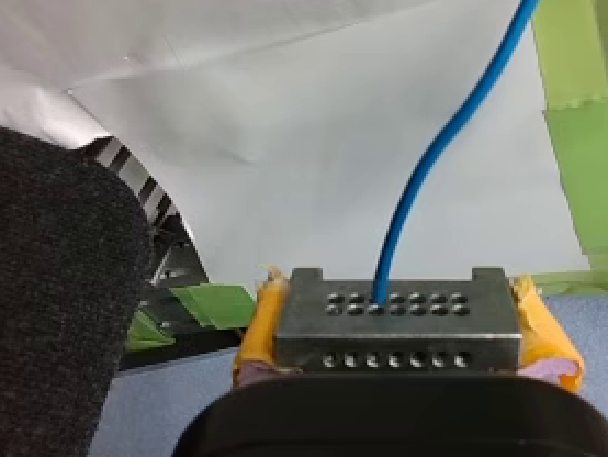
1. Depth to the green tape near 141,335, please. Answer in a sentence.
The distance from the camera to the green tape near 141,335 is 53.7 centimeters.
